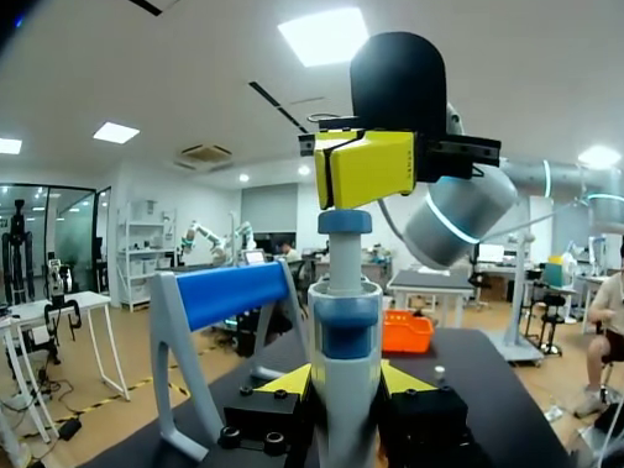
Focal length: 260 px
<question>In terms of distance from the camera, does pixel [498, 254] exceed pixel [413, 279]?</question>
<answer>yep</answer>
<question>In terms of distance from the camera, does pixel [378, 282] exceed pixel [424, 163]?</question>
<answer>yep</answer>
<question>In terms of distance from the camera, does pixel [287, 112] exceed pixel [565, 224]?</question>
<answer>nope</answer>
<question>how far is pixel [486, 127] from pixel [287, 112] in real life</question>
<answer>~2.52 m</answer>
